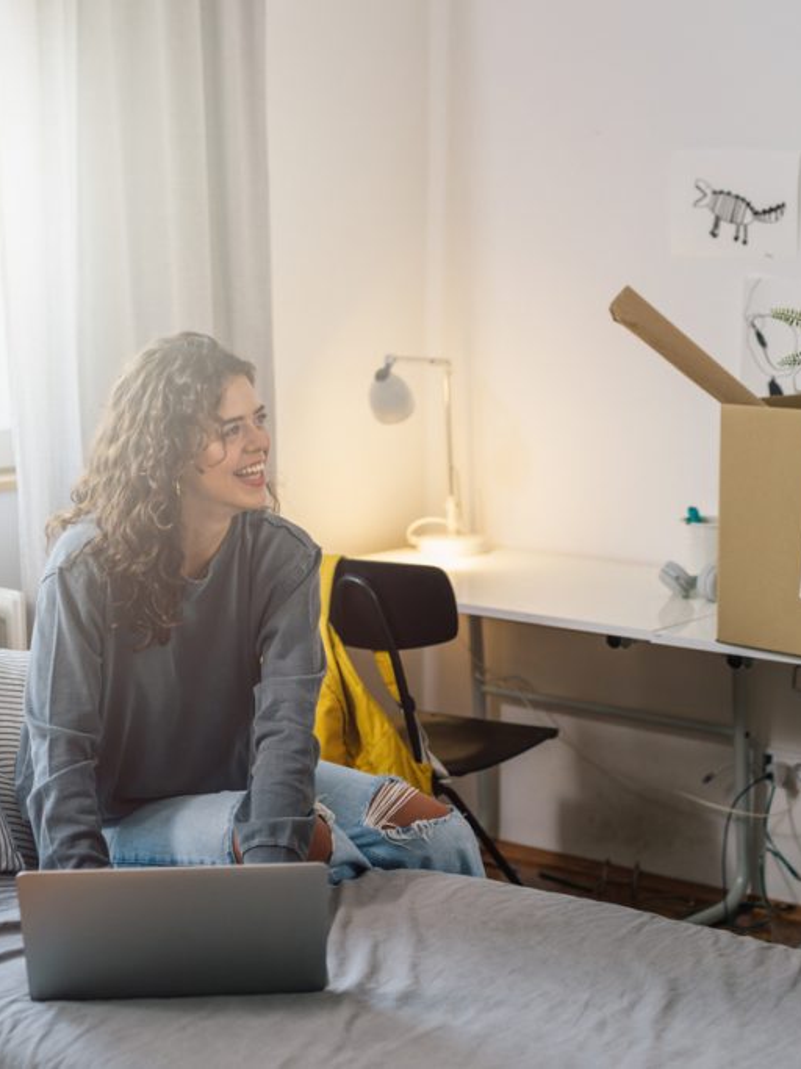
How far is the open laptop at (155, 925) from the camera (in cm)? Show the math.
Opposite edges: (20, 935), (331, 927)
Physical span ~ 33.5 cm
Span in pixels = sqrt((331 - 20)**2 + (935 - 927)**2) = 311 px
Focal length ~ 1730 px
Distance = focal length * physical span / span in pixels = 1730 * 33.5 / 311 = 186.4 cm
